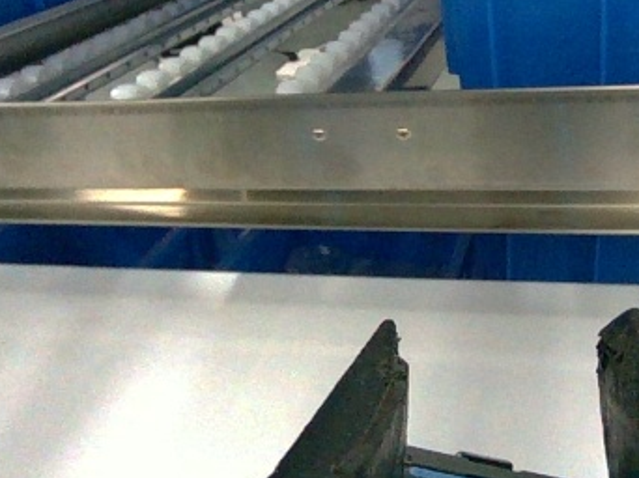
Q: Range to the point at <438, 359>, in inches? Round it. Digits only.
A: 20
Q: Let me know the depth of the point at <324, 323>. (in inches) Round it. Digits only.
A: 22
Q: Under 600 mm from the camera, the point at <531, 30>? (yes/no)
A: yes
